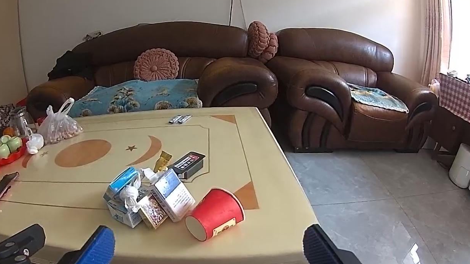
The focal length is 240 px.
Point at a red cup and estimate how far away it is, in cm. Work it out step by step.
Pixel: (220, 210)
Endpoints: (186, 227), (237, 199)
Size in the image = sqrt((237 - 186)^2 + (227 - 199)^2) = 58 px
Real size ≈ 10.3 cm
Depth = focal length * real size / size in the image = 240 * 10.3 / 58 = 42.6 cm
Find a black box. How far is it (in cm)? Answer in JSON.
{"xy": [192, 162], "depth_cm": 58.3}
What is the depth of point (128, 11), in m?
1.865
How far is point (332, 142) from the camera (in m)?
1.533
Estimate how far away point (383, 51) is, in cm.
170.1
